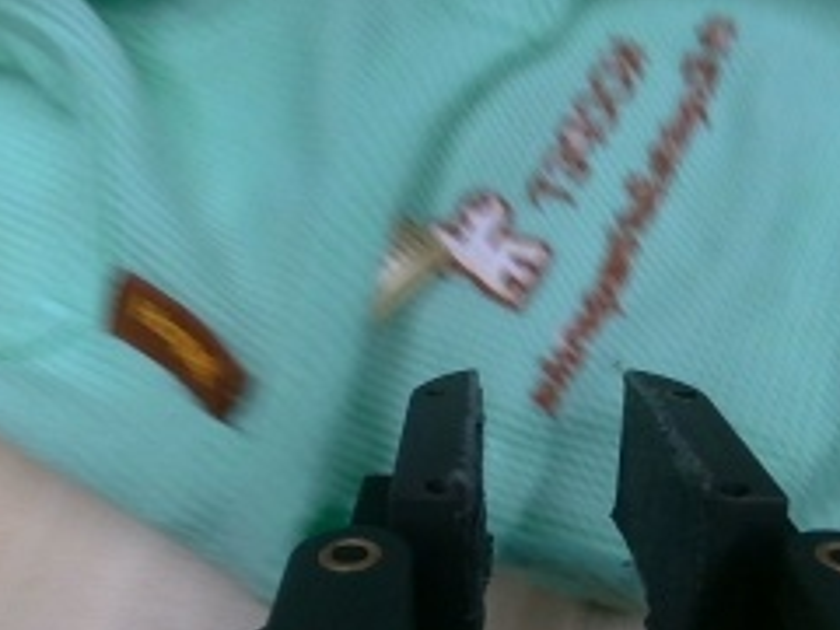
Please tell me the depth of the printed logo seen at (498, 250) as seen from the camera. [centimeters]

15.3

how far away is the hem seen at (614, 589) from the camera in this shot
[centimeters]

12.2

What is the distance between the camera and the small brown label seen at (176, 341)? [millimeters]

133

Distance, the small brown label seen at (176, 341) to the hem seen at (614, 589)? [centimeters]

8.6

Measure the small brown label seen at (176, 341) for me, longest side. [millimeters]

29

